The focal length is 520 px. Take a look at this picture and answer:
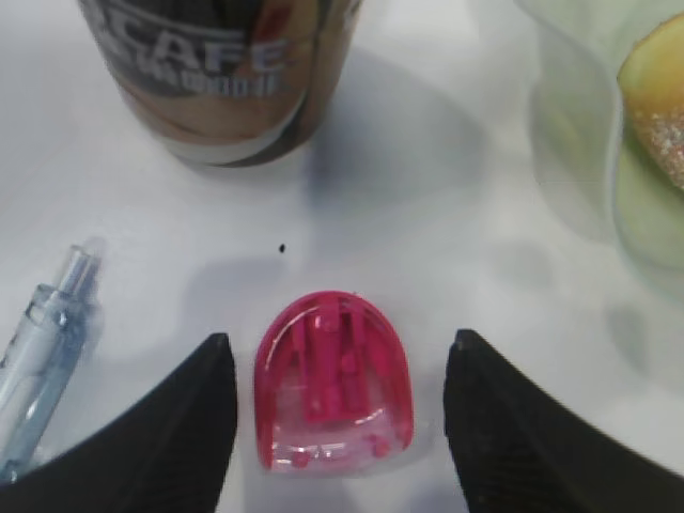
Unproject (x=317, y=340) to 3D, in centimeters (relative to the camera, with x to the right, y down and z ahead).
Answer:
(-0.6, 2.5, 12.6)

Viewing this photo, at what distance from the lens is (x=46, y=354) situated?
4.88 inches

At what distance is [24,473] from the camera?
11.9 cm

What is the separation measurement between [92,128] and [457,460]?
0.409 ft

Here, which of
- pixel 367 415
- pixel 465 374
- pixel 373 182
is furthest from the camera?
pixel 373 182

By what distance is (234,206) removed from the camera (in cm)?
14.6

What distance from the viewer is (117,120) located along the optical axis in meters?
0.146

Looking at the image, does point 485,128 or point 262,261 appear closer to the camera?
point 262,261

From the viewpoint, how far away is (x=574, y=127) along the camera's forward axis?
16.6 cm

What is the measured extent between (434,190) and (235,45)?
86 mm

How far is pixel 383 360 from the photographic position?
13.0 cm

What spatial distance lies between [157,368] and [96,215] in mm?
43

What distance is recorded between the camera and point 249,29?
0.273ft

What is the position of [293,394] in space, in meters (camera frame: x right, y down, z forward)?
(-0.012, 0.038, 0.126)

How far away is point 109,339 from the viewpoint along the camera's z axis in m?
0.132

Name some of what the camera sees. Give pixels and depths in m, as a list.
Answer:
- pink sharpener [332,383]: 0.125 m

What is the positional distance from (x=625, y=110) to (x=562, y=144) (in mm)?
20

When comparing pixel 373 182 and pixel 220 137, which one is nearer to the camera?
pixel 220 137
